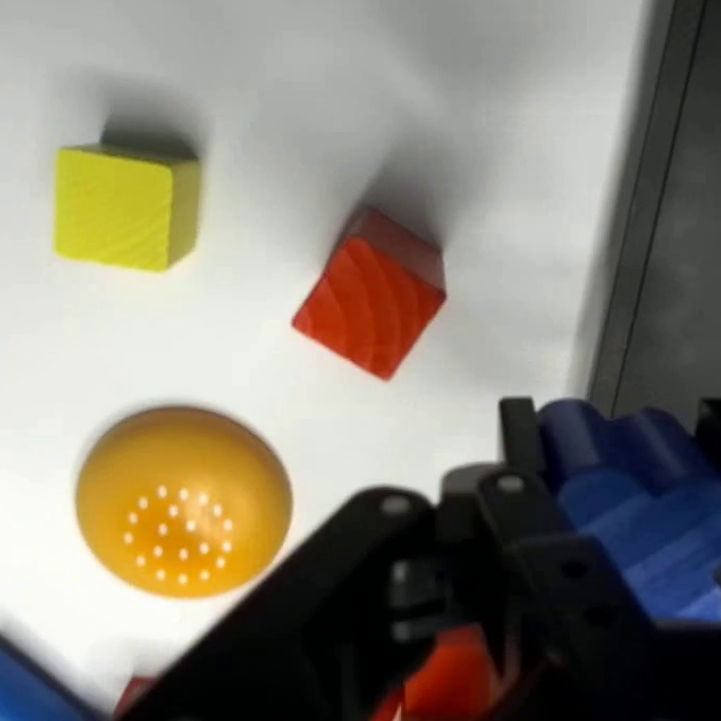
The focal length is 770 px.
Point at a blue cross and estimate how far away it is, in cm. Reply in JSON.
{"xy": [653, 507], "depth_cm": 13.9}
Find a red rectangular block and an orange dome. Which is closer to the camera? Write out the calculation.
Red rectangular block: at (371, 301), depth ≈ 19.0 cm
Orange dome: at (183, 504), depth ≈ 24.8 cm
Depths: 19.0 < 24.8
Answer: red rectangular block
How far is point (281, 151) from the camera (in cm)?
23.1
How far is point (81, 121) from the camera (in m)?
0.225
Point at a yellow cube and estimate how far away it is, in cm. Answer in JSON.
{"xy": [119, 206], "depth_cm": 20.7}
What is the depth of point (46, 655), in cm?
28.5
